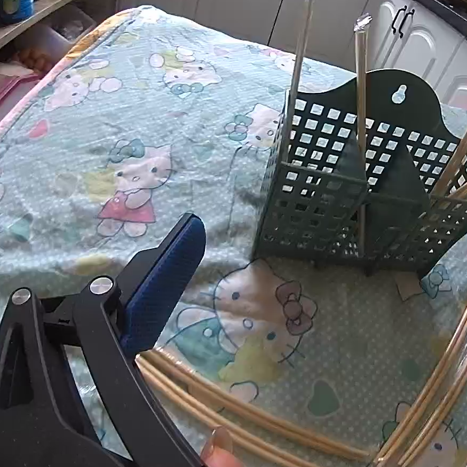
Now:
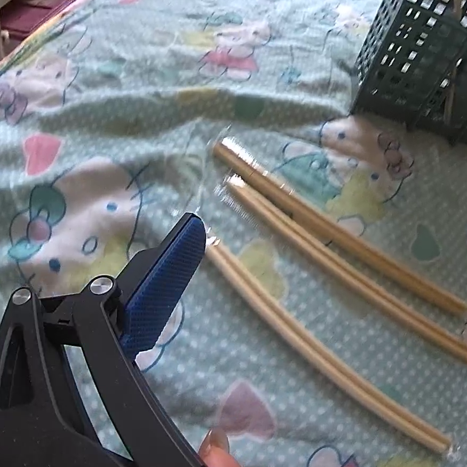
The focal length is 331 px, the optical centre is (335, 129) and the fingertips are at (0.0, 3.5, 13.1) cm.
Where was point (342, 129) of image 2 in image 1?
[237, 287]
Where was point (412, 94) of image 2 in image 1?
[318, 229]
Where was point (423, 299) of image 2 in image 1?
[319, 451]
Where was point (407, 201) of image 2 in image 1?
[305, 358]
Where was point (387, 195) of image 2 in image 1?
[284, 354]
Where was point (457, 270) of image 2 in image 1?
[358, 419]
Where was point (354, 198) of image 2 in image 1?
[248, 363]
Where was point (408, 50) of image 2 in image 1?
[304, 190]
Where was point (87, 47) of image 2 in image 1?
[1, 198]
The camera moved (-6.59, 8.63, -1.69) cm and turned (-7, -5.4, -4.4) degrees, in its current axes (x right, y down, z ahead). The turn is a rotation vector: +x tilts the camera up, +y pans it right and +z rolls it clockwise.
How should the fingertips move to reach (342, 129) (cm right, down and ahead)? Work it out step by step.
Match in image 1: (237, 287)
Lens distortion: too large to triangulate
Depth: about 25.8 cm
Right of the camera = (x - centre x) * depth / focal length = (342 - 335) * 25.8 / 331 = 0.5 cm
Down from the camera = (y - centre y) * depth / focal length = (129 - 129) * 25.8 / 331 = 0.0 cm
Offset = (right, down, depth) - fingertips = (0.5, 0.0, 25.8) - (0.0, 3.5, 13.1) = (0.5, -3.5, 12.7) cm
Would closing now pinch that exact spot? no
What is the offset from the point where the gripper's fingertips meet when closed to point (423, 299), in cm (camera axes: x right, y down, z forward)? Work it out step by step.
Match in image 1: (319, 451)
Lens distortion: too large to triangulate
Depth: about 17.9 cm
Right of the camera: about 5.4 cm
Down from the camera: about 10.5 cm
Offset = (right, down, depth) - fingertips = (5.4, 10.5, 17.9) - (0.0, 3.5, 13.1) = (5.4, 7.0, 4.8) cm
Would closing now pinch that exact spot? no
